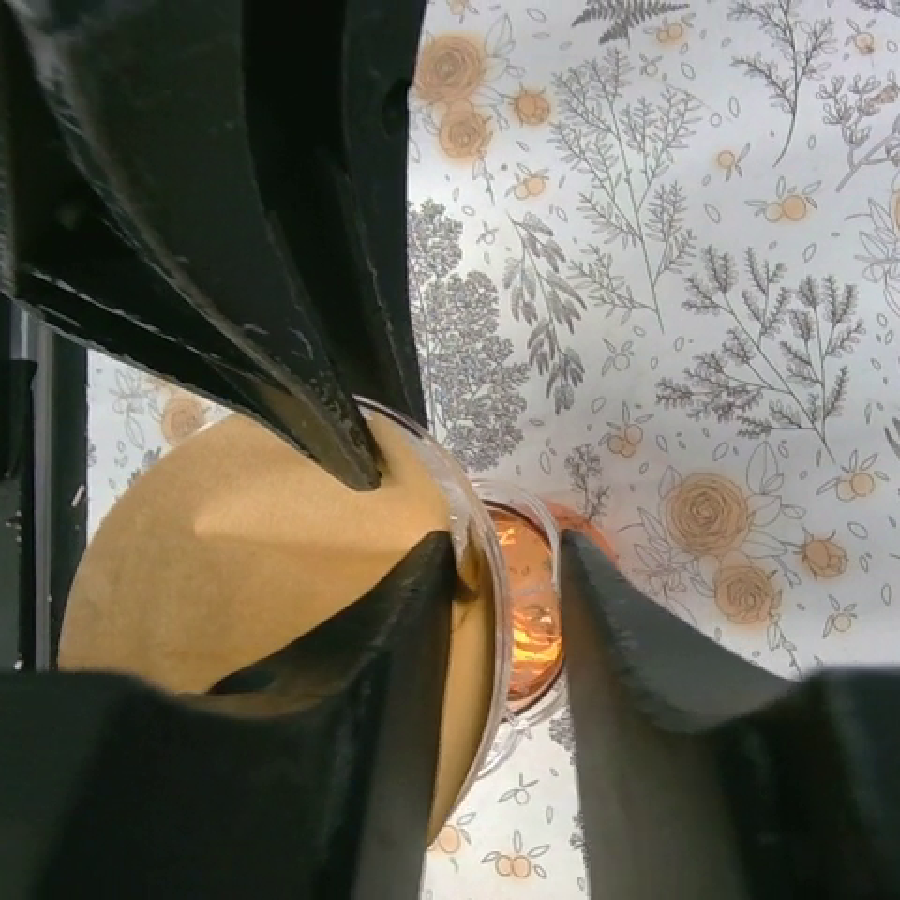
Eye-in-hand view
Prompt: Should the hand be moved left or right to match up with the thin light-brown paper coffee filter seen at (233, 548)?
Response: Confirmed: left.

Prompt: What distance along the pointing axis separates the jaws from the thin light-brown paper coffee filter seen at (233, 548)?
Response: Still 17 mm.

